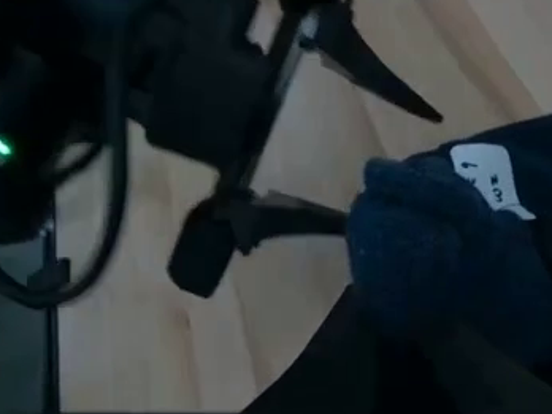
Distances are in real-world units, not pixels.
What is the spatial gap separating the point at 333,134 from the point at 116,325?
0.768ft

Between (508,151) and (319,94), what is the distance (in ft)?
0.533

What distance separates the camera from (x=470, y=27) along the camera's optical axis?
0.318 meters

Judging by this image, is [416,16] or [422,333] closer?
[422,333]

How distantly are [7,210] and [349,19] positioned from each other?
0.164 metres

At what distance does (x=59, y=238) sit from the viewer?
20.43 inches

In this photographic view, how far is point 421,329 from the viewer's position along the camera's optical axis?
0.260ft

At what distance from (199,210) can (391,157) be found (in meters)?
0.137

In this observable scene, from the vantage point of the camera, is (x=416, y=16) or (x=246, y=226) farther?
(x=416, y=16)

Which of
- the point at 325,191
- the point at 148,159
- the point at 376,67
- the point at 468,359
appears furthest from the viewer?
the point at 148,159

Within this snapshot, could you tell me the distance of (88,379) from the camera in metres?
0.428

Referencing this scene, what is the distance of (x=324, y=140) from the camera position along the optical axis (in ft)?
1.183

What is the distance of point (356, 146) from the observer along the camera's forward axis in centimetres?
34.3

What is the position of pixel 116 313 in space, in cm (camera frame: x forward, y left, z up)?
(43.4, 12.8, -8.7)

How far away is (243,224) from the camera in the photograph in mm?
245

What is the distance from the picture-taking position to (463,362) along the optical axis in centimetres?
6.7

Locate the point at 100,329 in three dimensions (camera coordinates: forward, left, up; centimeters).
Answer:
(43.9, 14.3, -10.1)
